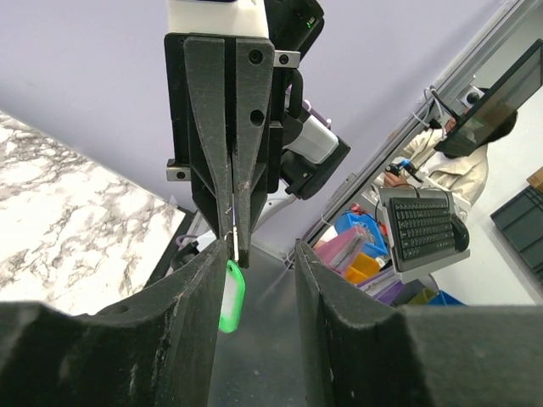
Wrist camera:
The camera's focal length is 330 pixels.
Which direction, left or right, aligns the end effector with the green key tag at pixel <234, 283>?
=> left
